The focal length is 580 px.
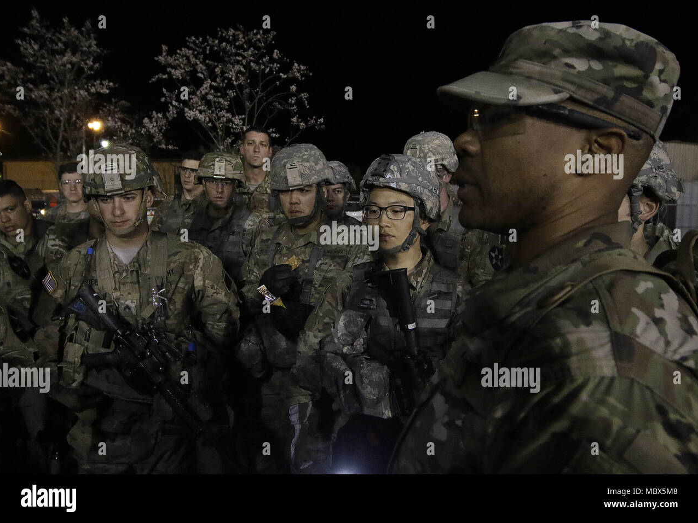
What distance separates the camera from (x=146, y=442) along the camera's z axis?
12.8ft

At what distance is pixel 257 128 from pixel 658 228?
561 centimetres

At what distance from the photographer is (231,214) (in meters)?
7.12

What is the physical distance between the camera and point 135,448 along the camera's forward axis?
3.89 m

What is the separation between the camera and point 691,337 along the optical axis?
3.61 feet

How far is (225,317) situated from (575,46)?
345 centimetres

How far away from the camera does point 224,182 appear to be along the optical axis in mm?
7298

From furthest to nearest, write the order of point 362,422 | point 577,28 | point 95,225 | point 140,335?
point 95,225 > point 140,335 > point 362,422 > point 577,28

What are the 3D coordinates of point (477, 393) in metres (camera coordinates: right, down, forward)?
(0.29, 0.29, 1.29)

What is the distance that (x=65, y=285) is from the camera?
415 centimetres

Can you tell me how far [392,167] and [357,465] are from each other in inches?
79.8

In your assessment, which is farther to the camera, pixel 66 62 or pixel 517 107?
pixel 66 62

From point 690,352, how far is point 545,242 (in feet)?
1.30

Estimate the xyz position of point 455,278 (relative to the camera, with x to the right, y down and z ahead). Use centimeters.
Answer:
(69, 11, 375)

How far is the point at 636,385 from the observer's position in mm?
1011

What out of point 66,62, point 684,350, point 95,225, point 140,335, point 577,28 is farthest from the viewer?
point 66,62

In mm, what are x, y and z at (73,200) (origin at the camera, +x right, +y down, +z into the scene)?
(-3831, -849, 8064)

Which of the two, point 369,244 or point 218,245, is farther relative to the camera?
point 218,245

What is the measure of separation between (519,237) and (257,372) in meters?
3.90

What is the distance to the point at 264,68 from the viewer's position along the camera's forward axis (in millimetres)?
23517

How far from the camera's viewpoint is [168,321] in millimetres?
4122

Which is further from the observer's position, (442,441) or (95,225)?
(95,225)

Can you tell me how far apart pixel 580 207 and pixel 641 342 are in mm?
395
